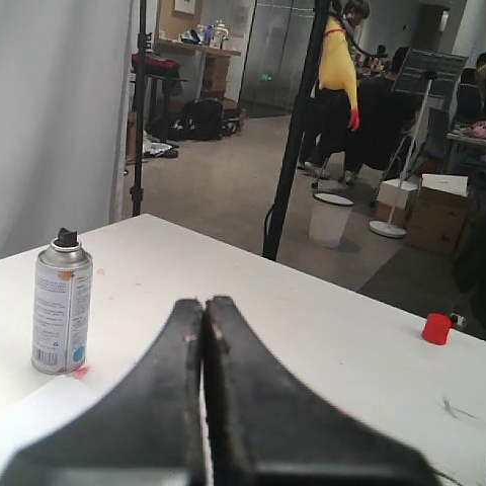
**How much reach is still needed along the approach axis to get level with the spray can at pixel (x=64, y=265)? Answer in inches.**
14.8 inches

**Lateral shift needed to align the end effector with the spray can at pixel (x=64, y=265)? Answer in inches.**
left: 5.6 inches

